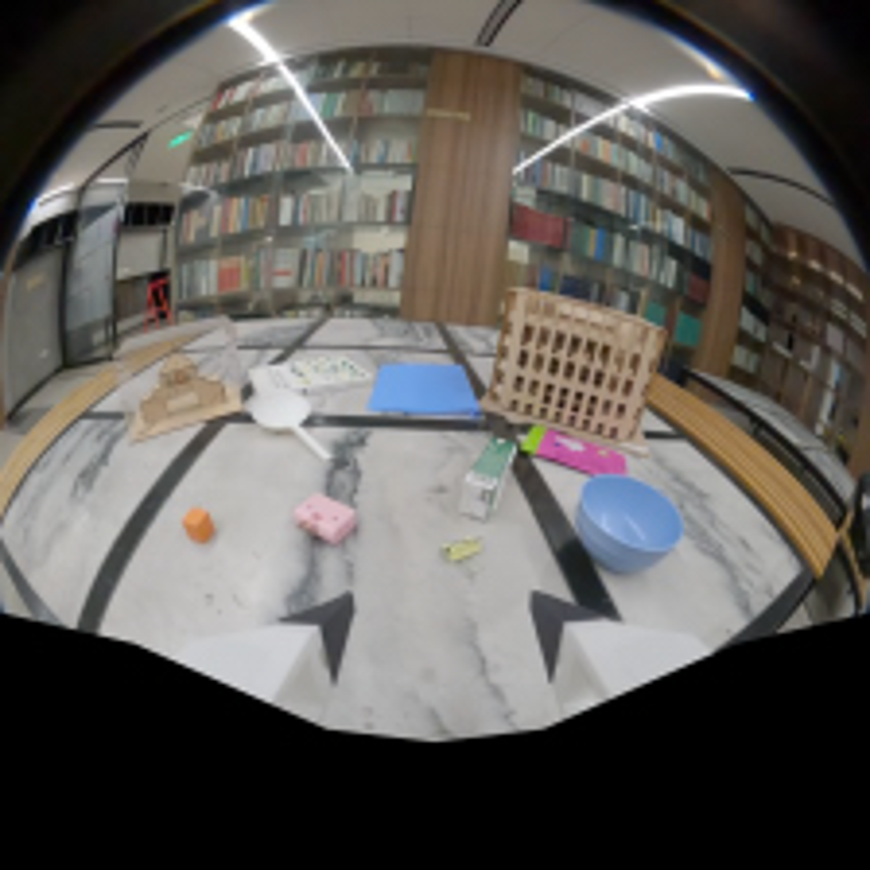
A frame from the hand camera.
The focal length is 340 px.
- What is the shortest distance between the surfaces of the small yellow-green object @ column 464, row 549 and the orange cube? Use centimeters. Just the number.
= 27.4
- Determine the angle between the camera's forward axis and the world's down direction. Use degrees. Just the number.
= 62
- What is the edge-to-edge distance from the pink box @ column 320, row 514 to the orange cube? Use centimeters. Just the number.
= 10.8
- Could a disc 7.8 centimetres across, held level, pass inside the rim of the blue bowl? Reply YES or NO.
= YES
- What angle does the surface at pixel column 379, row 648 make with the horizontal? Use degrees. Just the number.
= 0
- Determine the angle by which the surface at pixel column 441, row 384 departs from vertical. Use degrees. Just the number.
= 87
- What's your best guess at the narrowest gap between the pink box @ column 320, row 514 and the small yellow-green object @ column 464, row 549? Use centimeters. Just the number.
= 10.6
